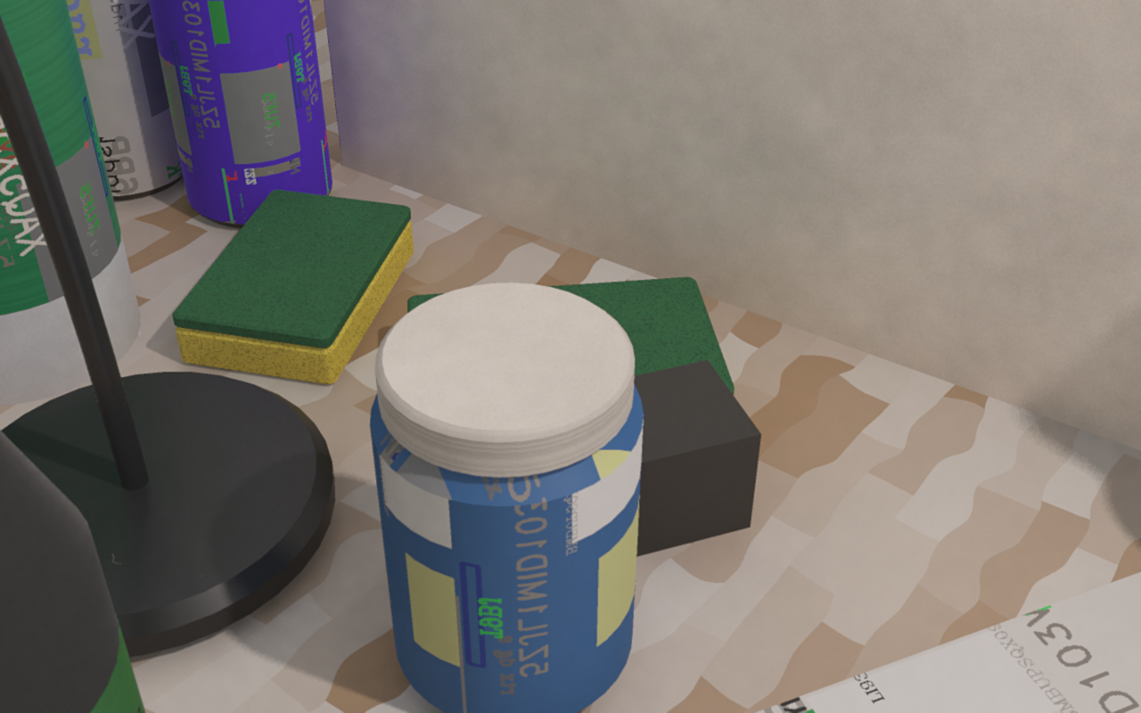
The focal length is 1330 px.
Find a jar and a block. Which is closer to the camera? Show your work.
Jar: at (509, 497), depth ≈ 32.2 cm
Block: at (693, 458), depth ≈ 41.7 cm
Comparison: 32.2 < 41.7
Closer: jar
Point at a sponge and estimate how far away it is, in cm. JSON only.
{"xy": [296, 287], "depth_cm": 51.7}
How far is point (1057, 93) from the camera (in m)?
0.428
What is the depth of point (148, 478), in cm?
43.8
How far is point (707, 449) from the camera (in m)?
0.417
